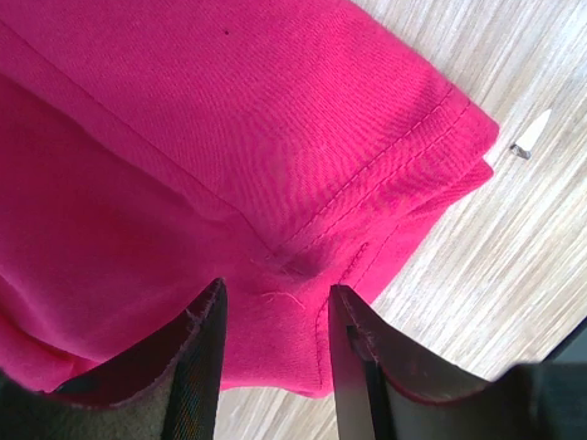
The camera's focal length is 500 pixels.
What depth would a depth sensor at the camera report for the point at (208, 351)?
a: 7 in
b: 4 in
b
What depth would a depth sensor at the camera report for the point at (503, 215)?
a: 7 in
b: 4 in
a
What depth would a depth sensor at the camera report for the point at (121, 309)?
a: 4 in
b: 5 in
b
What depth would a depth sensor at the camera report for the point at (561, 172)?
a: 13 in
b: 7 in
b
What depth would a depth sensor at the camera report for the point at (115, 120)?
a: 5 in
b: 7 in
c: 3 in
a
What depth would a depth sensor at the camera report for the point at (495, 327)?
a: 9 in
b: 4 in
a
How far does the point at (385, 401) lie from the point of view of this shot?
a: 9 in
b: 3 in
c: 5 in
d: 1 in
b
Measure the straight-line distance from the point at (208, 351) to the point at (561, 172). Roughly is fine.
5 in
